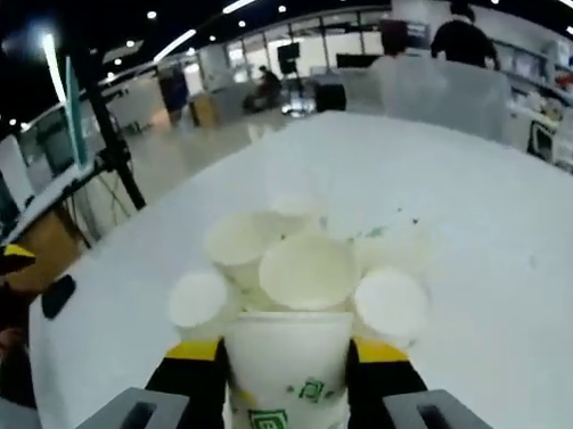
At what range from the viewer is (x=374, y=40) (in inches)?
156.83

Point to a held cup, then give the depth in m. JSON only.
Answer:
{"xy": [285, 395], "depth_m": 0.081}

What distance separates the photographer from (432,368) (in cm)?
14.9

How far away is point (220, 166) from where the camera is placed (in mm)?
600

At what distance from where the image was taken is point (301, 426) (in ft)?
0.253

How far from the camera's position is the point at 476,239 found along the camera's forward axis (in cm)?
25.8

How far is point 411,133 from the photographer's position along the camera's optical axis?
63.7cm

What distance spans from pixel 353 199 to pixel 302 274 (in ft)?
0.795

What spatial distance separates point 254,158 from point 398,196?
36.7 centimetres

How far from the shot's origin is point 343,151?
55.2 centimetres

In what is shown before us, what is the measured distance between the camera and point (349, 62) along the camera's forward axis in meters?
4.133

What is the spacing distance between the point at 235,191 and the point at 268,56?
19.017ft

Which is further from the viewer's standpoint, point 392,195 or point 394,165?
point 394,165

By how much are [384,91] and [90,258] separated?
6.372ft

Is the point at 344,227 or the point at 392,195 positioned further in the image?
the point at 392,195

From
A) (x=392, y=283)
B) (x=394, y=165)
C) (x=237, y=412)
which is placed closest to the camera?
(x=237, y=412)

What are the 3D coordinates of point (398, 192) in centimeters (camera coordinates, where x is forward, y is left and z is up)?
(37.7, -18.8, 3.9)

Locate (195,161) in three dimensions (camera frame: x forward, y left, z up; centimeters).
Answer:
(334.7, 134.2, 81.1)
